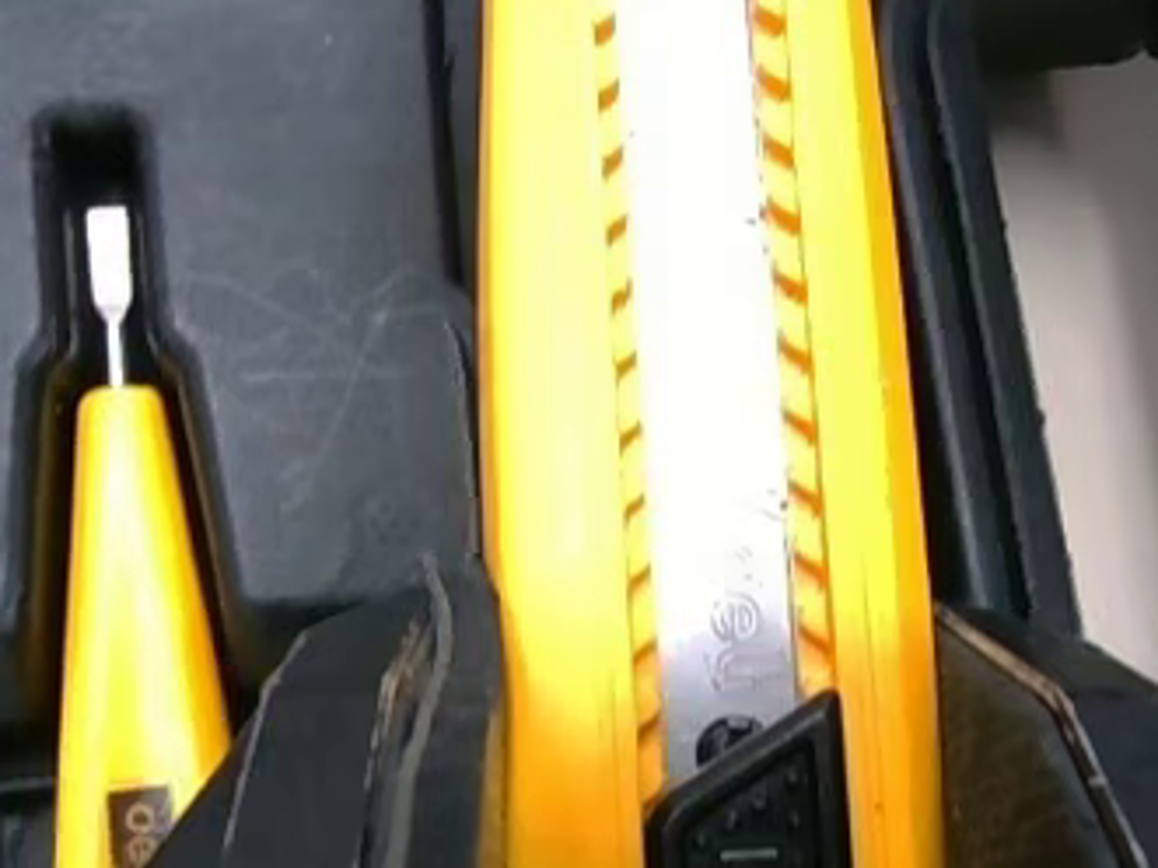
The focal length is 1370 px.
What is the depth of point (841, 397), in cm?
9.5
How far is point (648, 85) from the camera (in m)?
0.100
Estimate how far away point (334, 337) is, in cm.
10.4
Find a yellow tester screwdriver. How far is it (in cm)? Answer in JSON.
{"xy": [141, 694], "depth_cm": 9.8}
